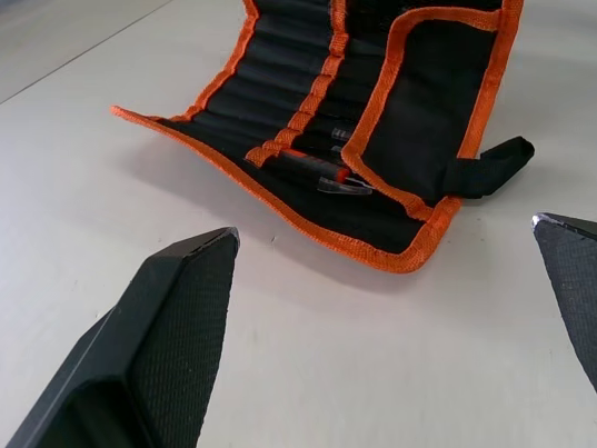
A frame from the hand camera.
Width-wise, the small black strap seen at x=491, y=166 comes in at 20 mm.
